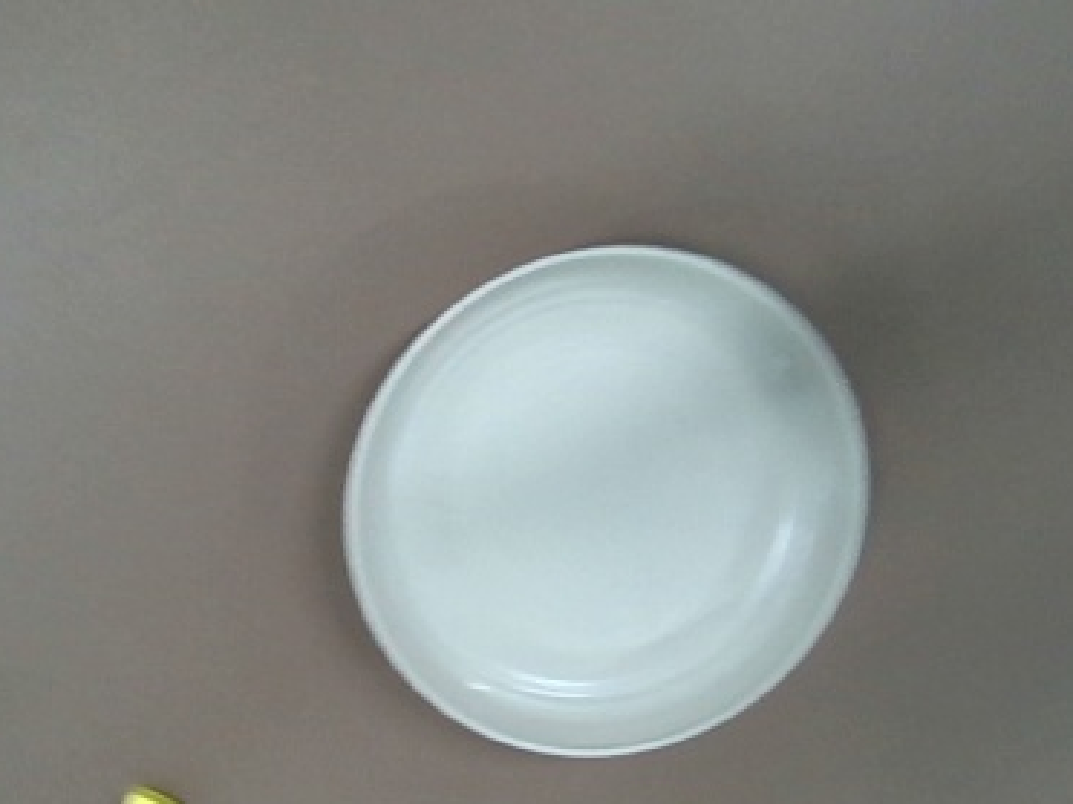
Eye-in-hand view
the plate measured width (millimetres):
198
